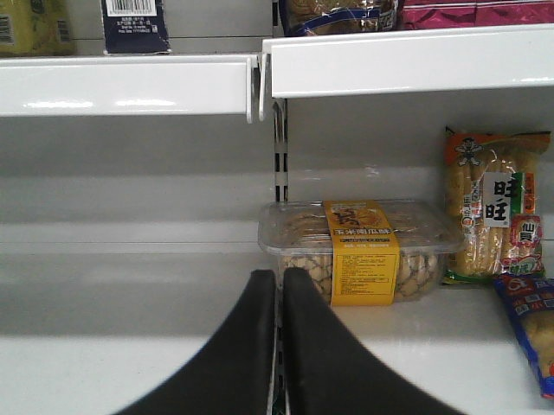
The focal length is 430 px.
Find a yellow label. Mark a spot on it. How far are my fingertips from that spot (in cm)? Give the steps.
Where the fingertips would meet: pixel (277, 299), depth ≈ 12.0 cm
Yellow label: pixel (366, 248), depth ≈ 47.2 cm
Forward = object depth - fingertip depth = 47.2 - 12.0 = 35.2 cm
Right of the fingertips ≈ 9.9 cm
Down from the fingertips ≈ 3.2 cm
Straight-line distance = √(forward² + right² + down²) = √(35.2² + 9.9² + 3.2²) = 36.7 cm
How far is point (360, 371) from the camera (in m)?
0.070
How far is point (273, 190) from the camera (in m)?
0.629
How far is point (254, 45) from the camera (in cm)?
56.5
